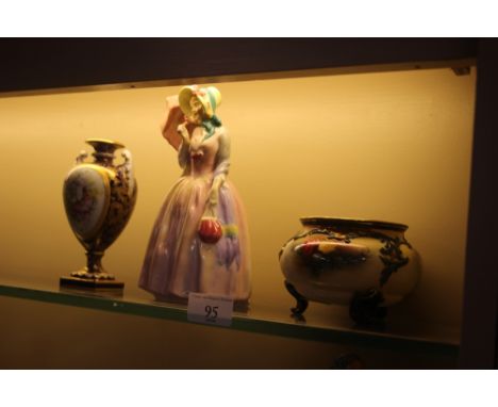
camera depth of the rose decorated bowl at (349, 265): 93.4cm
the lady figurine at (199, 209) distance from lens: 102.4cm
camera range to the floral painted vase at (98, 207): 109.1cm
